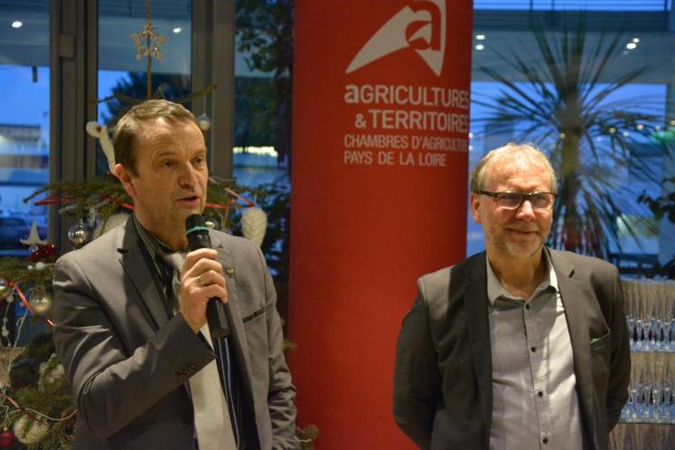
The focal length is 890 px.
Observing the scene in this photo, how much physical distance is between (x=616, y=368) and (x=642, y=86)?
392 cm

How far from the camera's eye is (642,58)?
19.4 feet

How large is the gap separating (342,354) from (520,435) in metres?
2.09

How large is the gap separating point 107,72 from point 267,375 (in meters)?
3.53

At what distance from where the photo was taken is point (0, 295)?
135 inches

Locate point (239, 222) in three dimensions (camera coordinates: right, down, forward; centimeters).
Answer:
(-54, -1, 492)

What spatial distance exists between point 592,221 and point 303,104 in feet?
8.12

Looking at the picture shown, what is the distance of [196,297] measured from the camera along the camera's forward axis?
1.72 meters

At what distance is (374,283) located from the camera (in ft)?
13.7

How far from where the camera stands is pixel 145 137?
195 centimetres

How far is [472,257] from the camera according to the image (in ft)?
7.98

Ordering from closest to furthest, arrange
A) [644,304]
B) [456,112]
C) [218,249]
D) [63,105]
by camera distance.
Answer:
[218,249] < [644,304] < [456,112] < [63,105]

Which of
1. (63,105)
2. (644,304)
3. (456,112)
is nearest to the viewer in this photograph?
(644,304)

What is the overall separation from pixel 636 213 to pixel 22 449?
158 inches

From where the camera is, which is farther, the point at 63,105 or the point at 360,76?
the point at 63,105

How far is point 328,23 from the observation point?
13.7 feet

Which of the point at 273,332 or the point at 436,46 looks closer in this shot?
the point at 273,332

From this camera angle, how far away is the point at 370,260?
4168 mm

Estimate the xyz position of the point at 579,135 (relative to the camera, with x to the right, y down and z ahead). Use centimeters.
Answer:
(159, -59, 586)

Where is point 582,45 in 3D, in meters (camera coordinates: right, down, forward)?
(1.62, -1.19, 5.90)

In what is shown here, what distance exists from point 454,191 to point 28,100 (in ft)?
8.48

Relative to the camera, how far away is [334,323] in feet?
13.9

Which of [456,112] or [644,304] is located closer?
[644,304]
